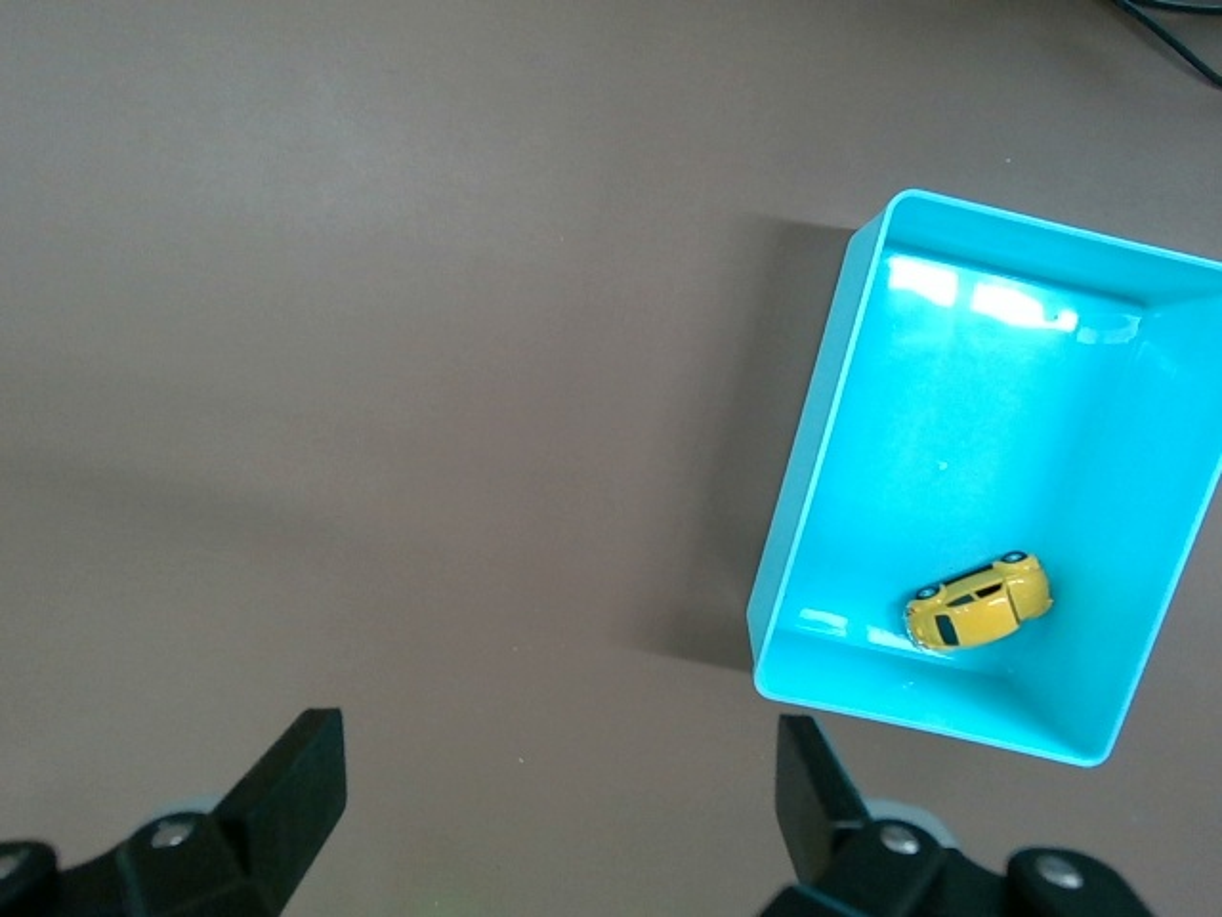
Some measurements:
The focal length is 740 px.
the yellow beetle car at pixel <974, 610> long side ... 10 centimeters
